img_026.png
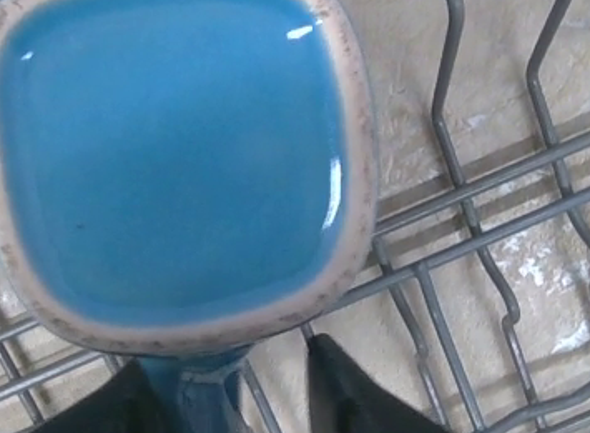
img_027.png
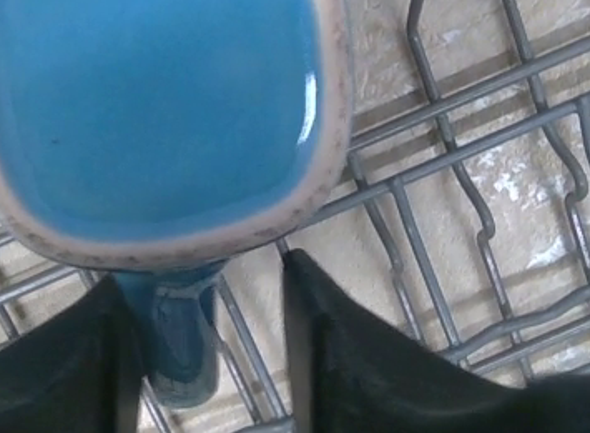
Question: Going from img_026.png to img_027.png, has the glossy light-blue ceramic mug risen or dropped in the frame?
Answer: risen

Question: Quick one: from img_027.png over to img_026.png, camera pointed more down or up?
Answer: up

